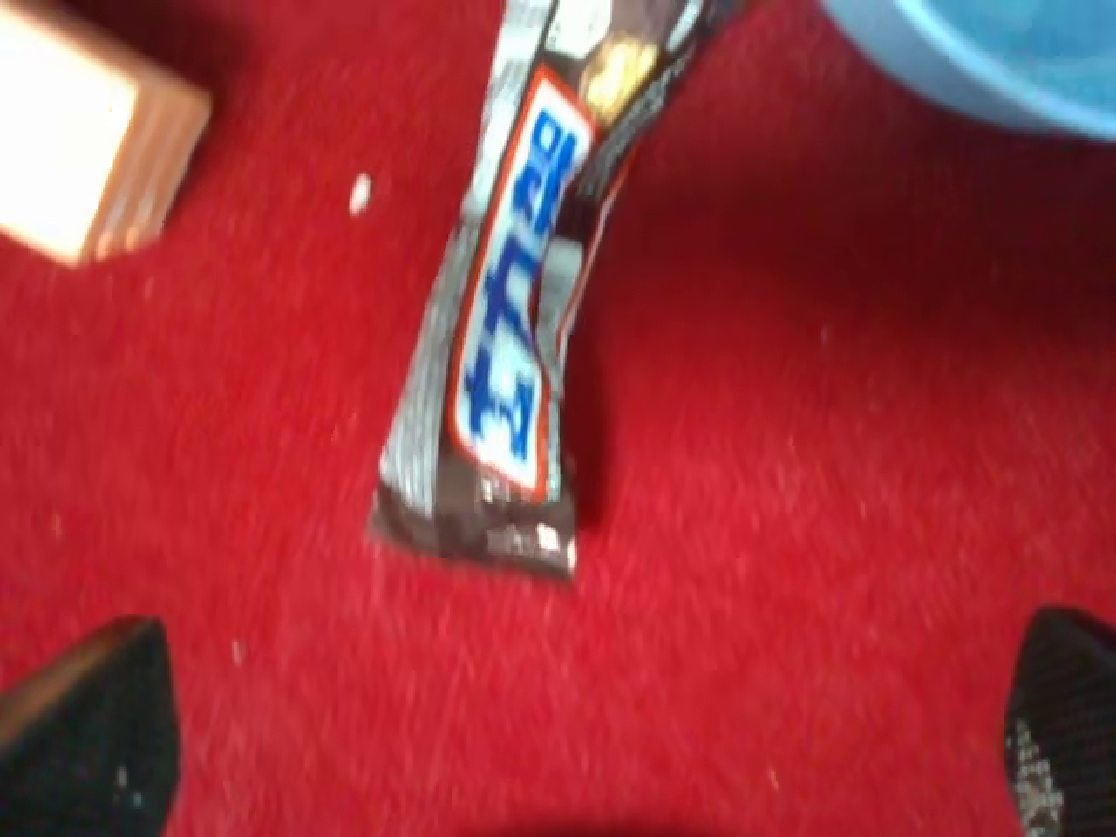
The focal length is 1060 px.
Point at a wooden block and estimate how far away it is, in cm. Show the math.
Pixel: (102, 129)
Opposite edges: (105, 34), (105, 255)
Size in pixels = 255 - 34 = 221 px
Real size ≈ 3.6 cm
Depth = focal length * real size / size in pixels = 1060 * 3.6 / 221 = 17.3 cm
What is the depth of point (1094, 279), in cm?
19.9
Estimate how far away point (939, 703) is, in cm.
22.3
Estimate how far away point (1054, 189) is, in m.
0.195
